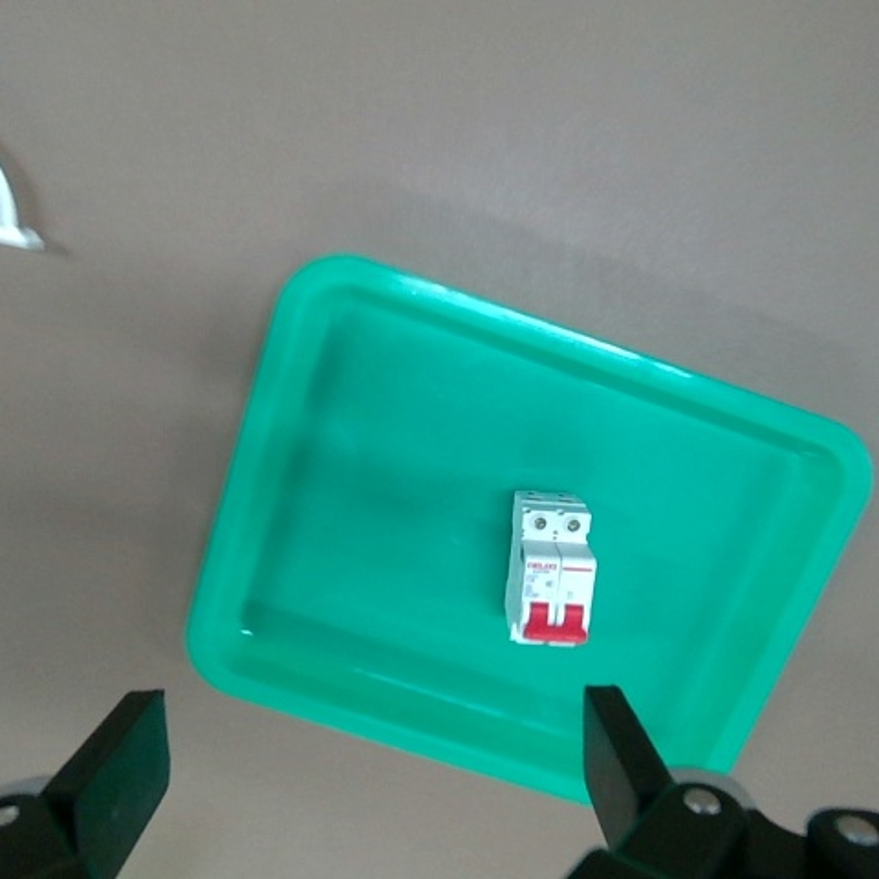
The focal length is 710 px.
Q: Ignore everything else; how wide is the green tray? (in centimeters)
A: 33.3
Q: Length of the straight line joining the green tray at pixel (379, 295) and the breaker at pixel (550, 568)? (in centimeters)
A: 16.6
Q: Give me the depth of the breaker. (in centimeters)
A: 35.6
